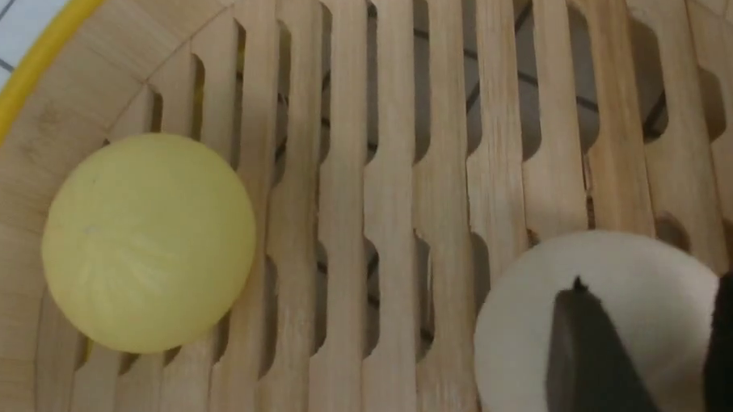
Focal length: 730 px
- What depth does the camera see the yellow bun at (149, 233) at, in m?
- 0.17 m
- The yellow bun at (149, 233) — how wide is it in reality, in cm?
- 5 cm
